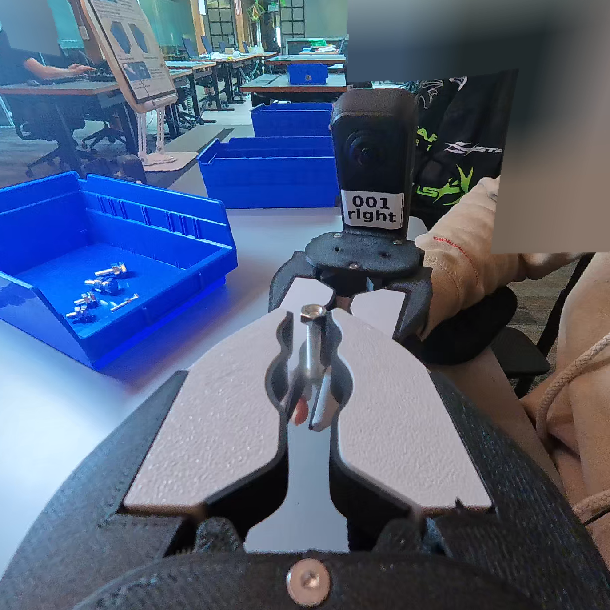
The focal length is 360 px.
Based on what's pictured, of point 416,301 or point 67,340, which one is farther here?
point 67,340

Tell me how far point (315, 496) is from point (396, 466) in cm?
19.6

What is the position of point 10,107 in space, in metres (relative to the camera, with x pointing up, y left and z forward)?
(1.656, 2.496, 3.269)

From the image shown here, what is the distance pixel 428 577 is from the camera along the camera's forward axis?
1.84 inches

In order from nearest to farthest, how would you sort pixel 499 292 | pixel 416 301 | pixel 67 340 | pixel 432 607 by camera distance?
1. pixel 432 607
2. pixel 416 301
3. pixel 67 340
4. pixel 499 292

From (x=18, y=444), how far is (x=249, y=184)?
0.61 meters

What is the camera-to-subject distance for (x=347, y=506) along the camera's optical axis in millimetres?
70

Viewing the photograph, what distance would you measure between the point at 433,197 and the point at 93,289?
73.7 centimetres

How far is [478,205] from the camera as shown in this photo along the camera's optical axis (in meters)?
0.39

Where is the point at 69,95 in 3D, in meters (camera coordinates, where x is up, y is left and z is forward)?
(1.556, 1.770, 2.893)

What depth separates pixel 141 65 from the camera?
3.310 ft

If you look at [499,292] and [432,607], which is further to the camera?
[499,292]

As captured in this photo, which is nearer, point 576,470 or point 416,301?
point 416,301

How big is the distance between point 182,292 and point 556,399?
35.2 cm

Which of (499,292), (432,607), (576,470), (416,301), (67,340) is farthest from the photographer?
(499,292)

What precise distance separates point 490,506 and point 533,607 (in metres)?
0.02

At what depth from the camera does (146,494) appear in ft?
0.21

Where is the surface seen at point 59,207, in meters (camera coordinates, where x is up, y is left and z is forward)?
(0.136, 0.347, 0.531)

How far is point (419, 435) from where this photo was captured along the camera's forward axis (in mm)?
75

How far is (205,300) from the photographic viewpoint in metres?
0.44

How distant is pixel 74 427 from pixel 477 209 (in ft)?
1.41

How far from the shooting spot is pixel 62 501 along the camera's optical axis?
0.06 m

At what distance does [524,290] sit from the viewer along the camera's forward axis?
1.80 meters
